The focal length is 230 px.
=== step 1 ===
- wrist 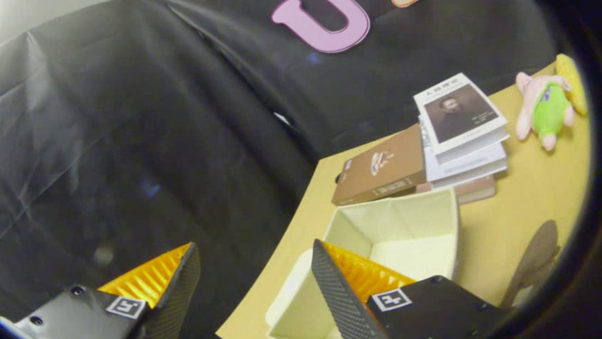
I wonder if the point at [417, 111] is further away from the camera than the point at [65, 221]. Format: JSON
{"answer": true}

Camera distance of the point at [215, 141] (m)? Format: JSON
{"answer_m": 0.767}

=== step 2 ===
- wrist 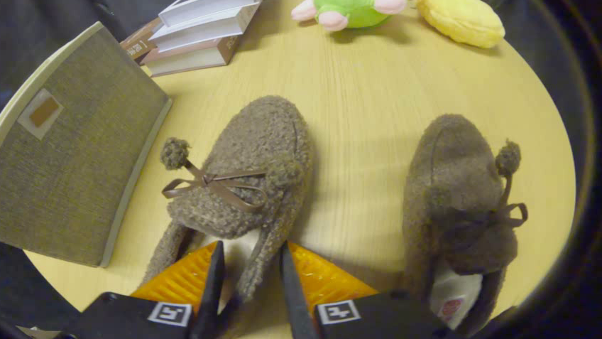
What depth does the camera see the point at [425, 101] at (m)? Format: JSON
{"answer_m": 0.227}

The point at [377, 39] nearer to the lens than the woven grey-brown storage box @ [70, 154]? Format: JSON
{"answer": false}

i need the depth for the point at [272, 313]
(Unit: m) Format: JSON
{"answer_m": 0.147}

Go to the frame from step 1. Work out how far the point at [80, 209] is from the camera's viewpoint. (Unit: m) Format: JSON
{"answer_m": 0.420}

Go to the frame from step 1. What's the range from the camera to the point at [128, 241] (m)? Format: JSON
{"answer_m": 0.494}

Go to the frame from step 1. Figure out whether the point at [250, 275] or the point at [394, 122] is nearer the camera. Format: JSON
{"answer": "point at [250, 275]"}

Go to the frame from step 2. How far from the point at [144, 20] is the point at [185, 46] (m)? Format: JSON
{"answer_m": 0.717}

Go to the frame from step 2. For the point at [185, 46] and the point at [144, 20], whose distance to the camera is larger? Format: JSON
{"answer": "point at [144, 20]"}

